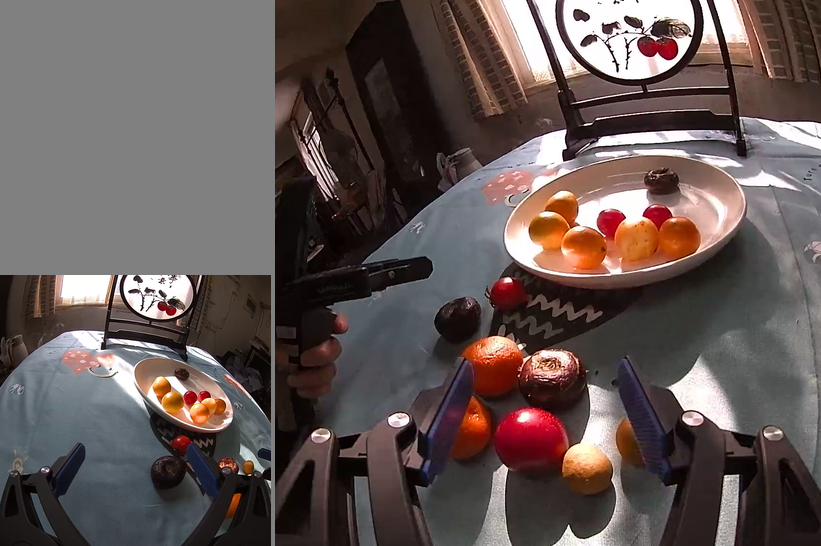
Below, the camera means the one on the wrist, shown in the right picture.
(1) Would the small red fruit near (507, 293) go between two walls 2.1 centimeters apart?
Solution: no
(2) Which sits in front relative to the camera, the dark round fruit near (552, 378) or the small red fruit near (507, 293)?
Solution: the dark round fruit
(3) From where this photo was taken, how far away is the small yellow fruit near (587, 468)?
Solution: 11.8 centimeters
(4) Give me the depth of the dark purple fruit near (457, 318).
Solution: 24.2 centimeters
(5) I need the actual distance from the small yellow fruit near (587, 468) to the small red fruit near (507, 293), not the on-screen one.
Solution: 16.4 centimeters
